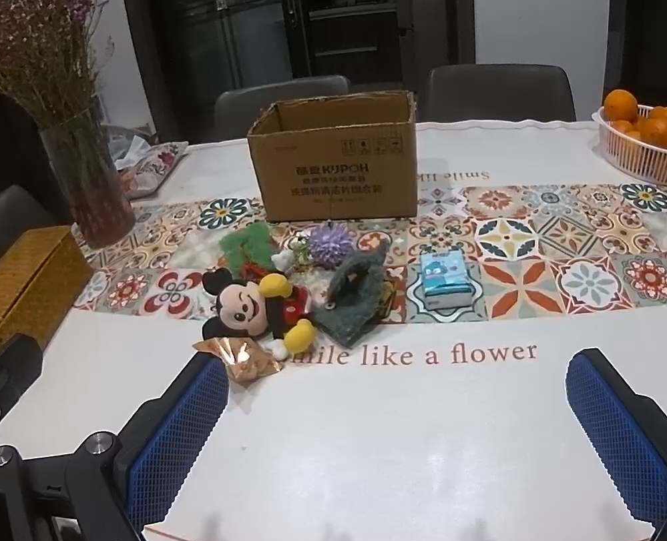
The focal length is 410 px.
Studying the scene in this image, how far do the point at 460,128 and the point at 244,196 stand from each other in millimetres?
480

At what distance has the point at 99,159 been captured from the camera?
0.64 meters

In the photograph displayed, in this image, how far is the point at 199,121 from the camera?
6.568 feet

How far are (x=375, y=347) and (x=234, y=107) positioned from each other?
789 millimetres

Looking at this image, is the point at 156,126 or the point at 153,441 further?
the point at 156,126

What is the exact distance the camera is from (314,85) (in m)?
0.92

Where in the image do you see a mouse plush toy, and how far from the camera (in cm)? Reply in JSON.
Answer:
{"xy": [256, 303], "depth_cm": 44.8}

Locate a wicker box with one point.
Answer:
[19, 296]

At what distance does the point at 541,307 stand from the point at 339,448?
0.27 meters

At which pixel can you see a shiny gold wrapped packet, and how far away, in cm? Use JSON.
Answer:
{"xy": [240, 359], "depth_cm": 40.8}

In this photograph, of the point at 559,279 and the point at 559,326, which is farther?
the point at 559,279

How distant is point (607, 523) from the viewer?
0.766 feet

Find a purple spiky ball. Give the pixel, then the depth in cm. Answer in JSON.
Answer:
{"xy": [330, 246], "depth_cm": 51.3}

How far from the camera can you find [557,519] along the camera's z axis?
0.829ft

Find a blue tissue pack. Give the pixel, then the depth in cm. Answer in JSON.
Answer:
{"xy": [443, 286], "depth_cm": 44.4}

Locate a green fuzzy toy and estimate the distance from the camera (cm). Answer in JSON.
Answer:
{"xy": [250, 246], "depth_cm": 52.0}

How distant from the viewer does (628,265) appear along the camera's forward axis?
0.44 metres

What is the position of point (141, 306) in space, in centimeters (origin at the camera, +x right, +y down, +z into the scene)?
(-28.0, 5.6, 55.1)

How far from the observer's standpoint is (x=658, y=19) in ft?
6.11

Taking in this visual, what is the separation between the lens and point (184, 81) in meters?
1.86

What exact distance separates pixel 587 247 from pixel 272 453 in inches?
18.31

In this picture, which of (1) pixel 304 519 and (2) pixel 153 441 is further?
(1) pixel 304 519

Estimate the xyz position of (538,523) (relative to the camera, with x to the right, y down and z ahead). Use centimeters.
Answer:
(15.4, 21.0, 25.6)
